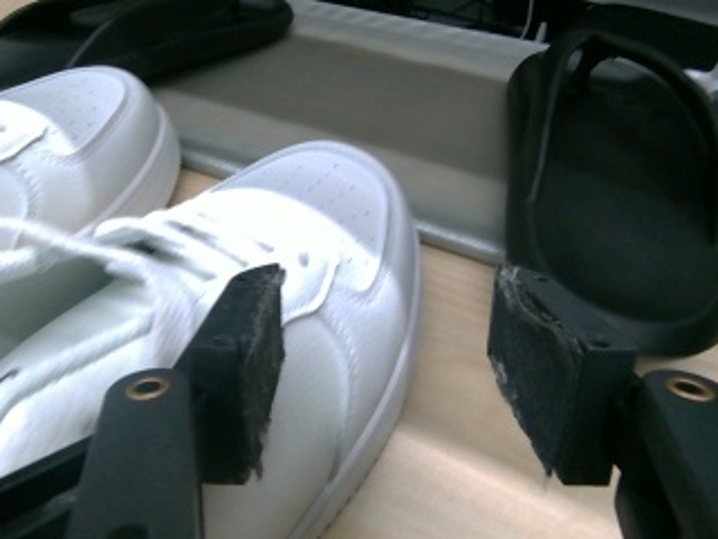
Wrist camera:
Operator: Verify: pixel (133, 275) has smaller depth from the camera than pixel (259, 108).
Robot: Yes.
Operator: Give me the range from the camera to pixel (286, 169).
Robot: It's about 193 millimeters away.
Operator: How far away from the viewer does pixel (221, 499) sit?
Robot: Roughly 79 millimeters.
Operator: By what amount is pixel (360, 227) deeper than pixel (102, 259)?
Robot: Close to 70 millimeters.
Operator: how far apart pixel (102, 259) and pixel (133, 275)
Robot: Straight line: 13 millimeters.
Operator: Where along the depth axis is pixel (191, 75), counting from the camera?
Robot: Maybe 353 millimeters.
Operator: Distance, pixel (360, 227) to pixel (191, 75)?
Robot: Somewhere around 251 millimeters.
